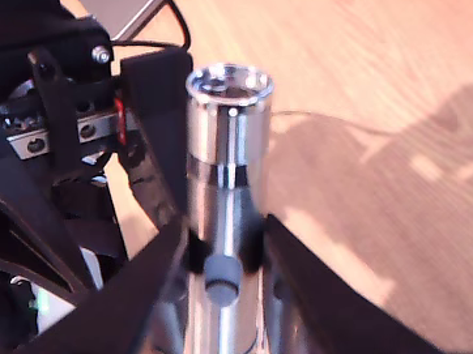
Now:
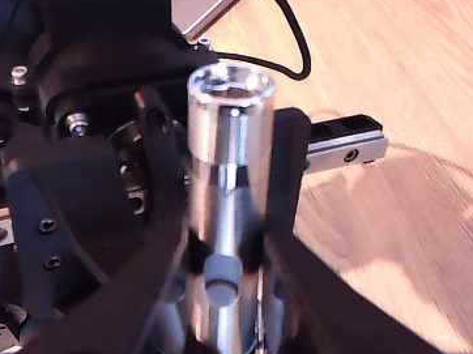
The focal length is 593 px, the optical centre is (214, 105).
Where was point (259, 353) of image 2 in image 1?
moved
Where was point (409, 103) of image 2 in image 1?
[319, 86]
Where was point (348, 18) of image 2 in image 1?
[262, 12]
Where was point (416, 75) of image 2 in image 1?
[323, 59]
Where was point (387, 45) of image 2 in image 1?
[297, 33]
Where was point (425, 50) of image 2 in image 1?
[330, 35]
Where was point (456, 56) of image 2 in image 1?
[357, 38]
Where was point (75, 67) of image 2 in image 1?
moved
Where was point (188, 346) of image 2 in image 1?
moved
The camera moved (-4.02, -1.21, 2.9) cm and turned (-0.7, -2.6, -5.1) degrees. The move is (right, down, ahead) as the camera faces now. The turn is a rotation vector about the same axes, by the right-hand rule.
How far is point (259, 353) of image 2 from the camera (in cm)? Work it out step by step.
Same point in image 1: it moved, so can't triangulate
Estimated depth ≈ 13.4 cm
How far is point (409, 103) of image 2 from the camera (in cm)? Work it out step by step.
Same point in image 1: (319, 86)
Lens distortion: small
Without the rotation = (319, 86) rotated by (0.7, 2.6, 5.1) degrees = (349, 89)
Shift in x = 349 - 409 = -60 px
Pixels from centre = 349 - 214 = 135 px
Depth = (focal length * move right - pixels from centre * move ahead) / shift = (593 * (-4.02) - 135 * 2.9) / (-60) = (-2383.86 - 391.5) / (-60) = -2775.36 / (-60) = 46.3 cm
